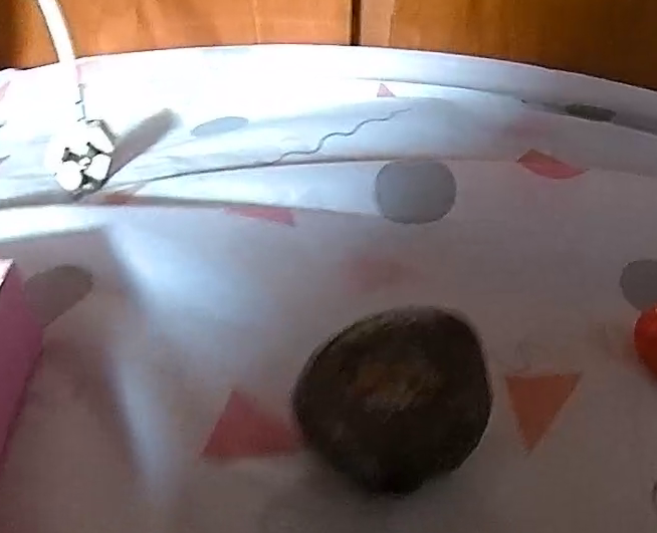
**Question:** Straight-line distance, the surface at (491, 228) to the surface at (43, 324)?
A) 16.1 centimetres
B) 35.1 centimetres
**Answer:** A) 16.1 centimetres

**Question:** Compute the depth of the surface at (474, 196) in camera coordinates.
A) 23.3 centimetres
B) 8.0 centimetres
C) 4.7 centimetres
D) 13.7 centimetres
**Answer:** A) 23.3 centimetres

**Question:** In three-dimensional space, how far apart are the surface at (370, 252) and the surface at (474, 196)?
A) 9.3 centimetres
B) 4.8 centimetres
C) 17.7 centimetres
D) 2.5 centimetres
**Answer:** B) 4.8 centimetres

**Question:** What distance is the surface at (370, 252) from the camera at?
A) 31.9 centimetres
B) 21.9 centimetres
**Answer:** B) 21.9 centimetres

